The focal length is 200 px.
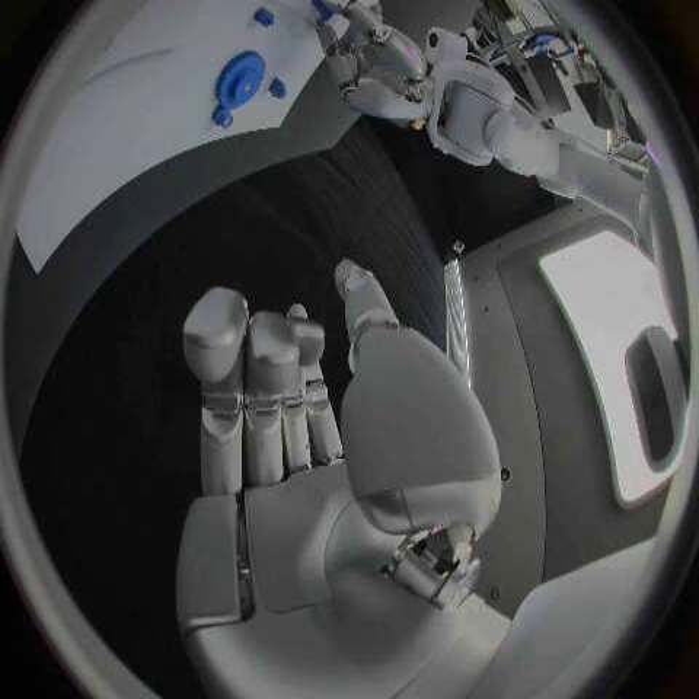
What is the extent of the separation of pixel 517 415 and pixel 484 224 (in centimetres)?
210.1

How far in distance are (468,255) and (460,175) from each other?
897 mm

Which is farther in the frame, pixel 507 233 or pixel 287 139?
pixel 507 233

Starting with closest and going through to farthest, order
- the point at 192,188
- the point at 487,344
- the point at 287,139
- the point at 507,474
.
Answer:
the point at 192,188 < the point at 287,139 < the point at 507,474 < the point at 487,344

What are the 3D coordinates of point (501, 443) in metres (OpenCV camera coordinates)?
(1.120, 0.538, 1.076)

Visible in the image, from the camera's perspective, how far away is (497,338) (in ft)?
4.860

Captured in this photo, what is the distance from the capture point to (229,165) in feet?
0.807

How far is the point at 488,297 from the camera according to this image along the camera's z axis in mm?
1758

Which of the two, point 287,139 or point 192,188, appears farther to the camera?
point 287,139

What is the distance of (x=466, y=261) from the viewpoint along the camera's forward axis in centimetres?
233.0

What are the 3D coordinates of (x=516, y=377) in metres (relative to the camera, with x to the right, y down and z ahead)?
(1.346, 0.180, 1.189)

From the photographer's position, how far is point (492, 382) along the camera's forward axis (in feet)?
4.409

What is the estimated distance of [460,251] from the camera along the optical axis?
95.81 inches

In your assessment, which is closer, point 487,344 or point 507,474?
point 507,474

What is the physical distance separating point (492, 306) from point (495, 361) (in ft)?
1.838

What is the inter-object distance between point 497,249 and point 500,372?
147.4 centimetres

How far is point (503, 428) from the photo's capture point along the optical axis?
1.117 metres

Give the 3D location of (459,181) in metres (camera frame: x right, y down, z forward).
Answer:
(1.481, -1.739, 1.929)

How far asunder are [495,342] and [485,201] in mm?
1594

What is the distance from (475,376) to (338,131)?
5.675 ft

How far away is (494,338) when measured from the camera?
1507 millimetres

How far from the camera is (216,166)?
0.220 m

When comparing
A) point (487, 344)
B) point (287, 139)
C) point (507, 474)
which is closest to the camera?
point (287, 139)
